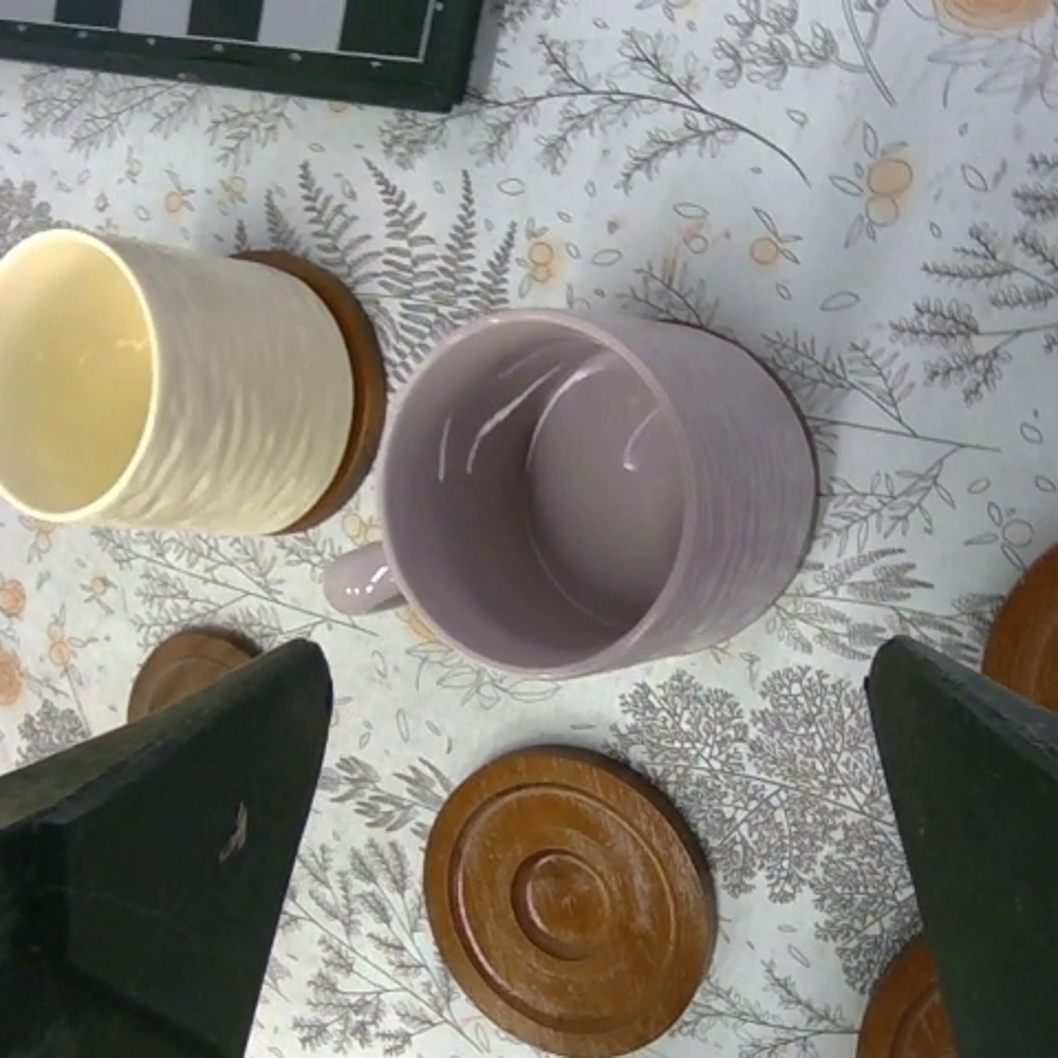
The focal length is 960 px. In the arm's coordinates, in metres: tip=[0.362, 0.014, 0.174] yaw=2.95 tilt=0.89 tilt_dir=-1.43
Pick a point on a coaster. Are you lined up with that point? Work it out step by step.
Coaster: pixel (571, 913)
Where the gripper would land if it went straight down: (774, 586)
Offset right in the picture: about -0.081 m
Offset up in the picture: about -0.123 m
Picture right, in the arm's axes = (cos(yaw), sin(yaw)) = (cos(2.95), sin(2.95)) = (-0.982, 0.190)
Picture up, in the arm's axes = (-sin(yaw), cos(yaw)) = (-0.190, -0.982)
Move = offset right * picture right + offset up * picture up = -0.081 * (-0.982, 0.190) + (-0.123) * (-0.190, -0.982) = (0.103, 0.105) m
Target = tip + move = (0.362, 0.014) + (0.103, 0.105) = (0.465, 0.119) m
Length of the move = sqrt(0.103^2 + 0.105^2) = 0.147 m
Lined up (within 0.02 m)? 0.147 >= 0.02, so no
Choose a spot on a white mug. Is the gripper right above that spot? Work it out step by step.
White mug: pixel (157, 380)
Where the gripper would land if it went straight down: (774, 586)
Offset right in the picture: about -0.166 m
Offset up in the picture: about 0.059 m
Picture right, in the arm's axes = (cos(yaw), sin(yaw)) = (cos(2.95), sin(2.95)) = (-0.982, 0.190)
Picture up, in the arm's axes = (-sin(yaw), cos(yaw)) = (-0.190, -0.982)
Move = offset right * picture right + offset up * picture up = -0.166 * (-0.982, 0.190) + 0.059 * (-0.190, -0.982) = (0.152, -0.089) m
Target = tip + move = (0.362, 0.014) + (0.152, -0.089) = (0.514, -0.075) m
Length of the move = sqrt(0.152^2 + (-0.089)^2) = 0.176 m
Lined up (within 0.02 m)? 0.176 >= 0.02, so no
